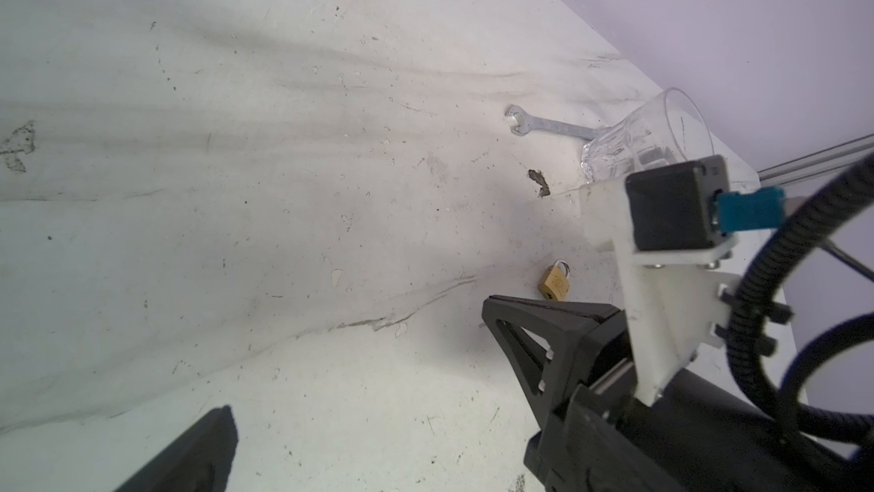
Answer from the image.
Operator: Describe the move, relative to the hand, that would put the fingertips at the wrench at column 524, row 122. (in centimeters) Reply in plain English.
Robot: I can touch the wrench at column 524, row 122 with my fingertips by moving 12.4 cm to the right, 3.3 cm up and 28.7 cm forward.
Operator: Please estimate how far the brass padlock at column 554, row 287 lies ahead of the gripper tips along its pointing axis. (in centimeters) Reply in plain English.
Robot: The approach depth from the fingertips to the brass padlock at column 554, row 287 is about 18.1 cm.
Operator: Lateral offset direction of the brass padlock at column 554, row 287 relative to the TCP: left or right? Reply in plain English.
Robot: To reach the brass padlock at column 554, row 287, the hand has to go right.
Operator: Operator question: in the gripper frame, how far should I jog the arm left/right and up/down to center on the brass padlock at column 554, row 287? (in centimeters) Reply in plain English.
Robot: Aligning the claw with the brass padlock at column 554, row 287 in the gripper's frame takes 13.4 cm to the right and 8.0 cm down.
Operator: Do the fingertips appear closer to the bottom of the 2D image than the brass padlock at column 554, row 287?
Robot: Yes.
